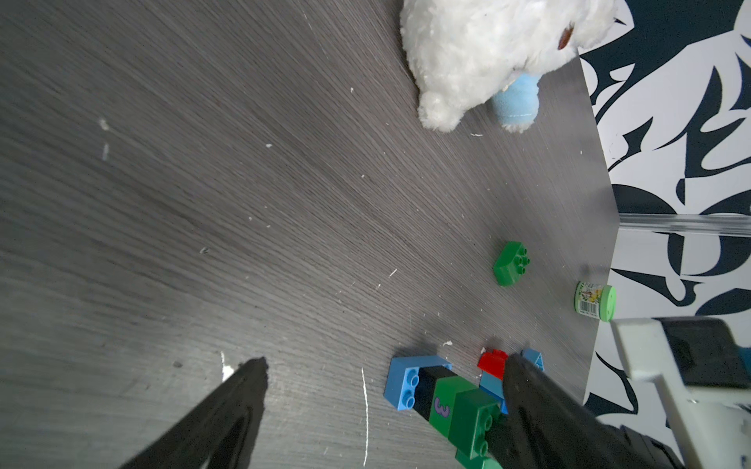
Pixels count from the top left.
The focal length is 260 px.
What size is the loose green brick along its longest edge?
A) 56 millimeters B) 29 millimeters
A
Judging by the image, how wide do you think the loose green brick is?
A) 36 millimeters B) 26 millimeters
A
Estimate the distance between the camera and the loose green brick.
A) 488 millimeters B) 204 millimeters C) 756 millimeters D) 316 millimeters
D
